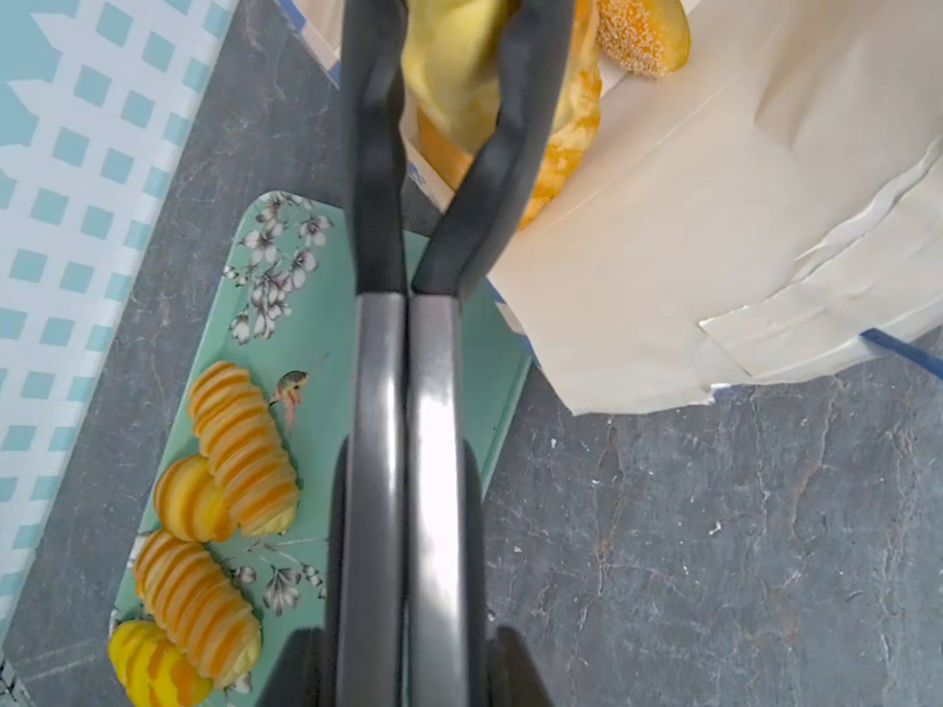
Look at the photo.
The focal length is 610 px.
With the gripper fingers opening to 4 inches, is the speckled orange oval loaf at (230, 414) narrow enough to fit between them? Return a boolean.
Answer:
true
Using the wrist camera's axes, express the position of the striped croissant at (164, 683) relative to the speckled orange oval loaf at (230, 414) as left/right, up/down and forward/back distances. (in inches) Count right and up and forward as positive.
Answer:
-2.2, -8.2, +0.0
